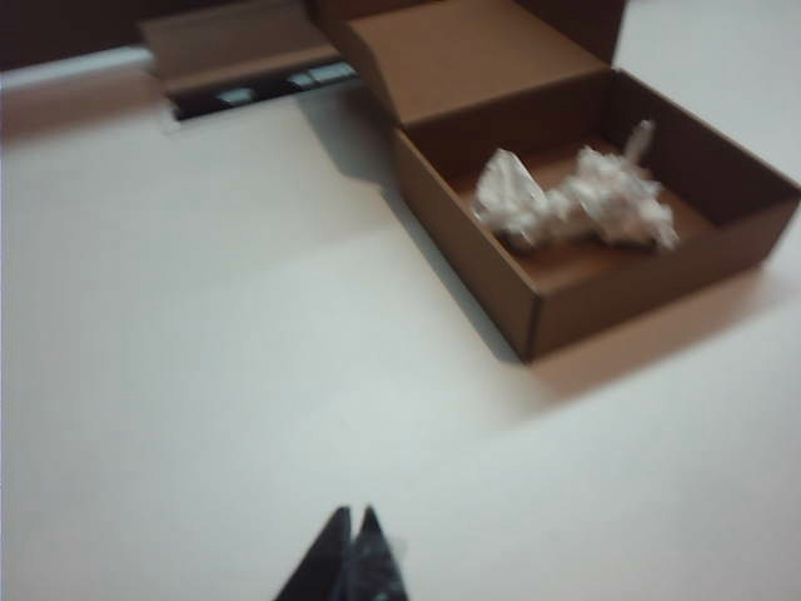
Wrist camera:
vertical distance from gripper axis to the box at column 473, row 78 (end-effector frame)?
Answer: Up: 0.6 in
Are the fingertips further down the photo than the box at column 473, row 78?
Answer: Yes
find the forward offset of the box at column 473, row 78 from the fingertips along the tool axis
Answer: 16.8 in
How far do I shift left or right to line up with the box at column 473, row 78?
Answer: Right: 2.2 in
